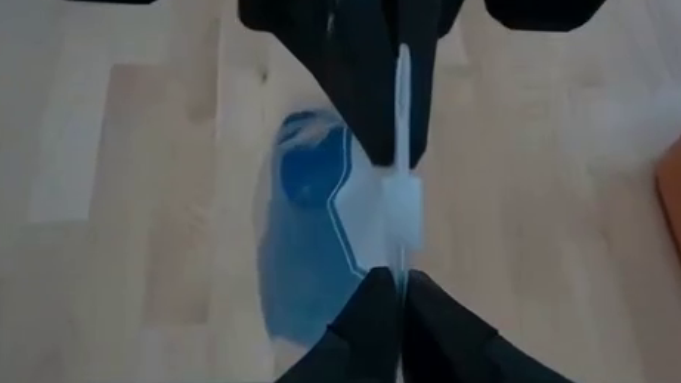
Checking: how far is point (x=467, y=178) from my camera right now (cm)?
37
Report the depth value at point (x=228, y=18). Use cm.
41
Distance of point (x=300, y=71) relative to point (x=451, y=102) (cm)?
13
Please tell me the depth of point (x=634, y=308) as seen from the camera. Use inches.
13
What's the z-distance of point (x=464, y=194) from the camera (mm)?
362
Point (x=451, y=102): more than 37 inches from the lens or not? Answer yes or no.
No
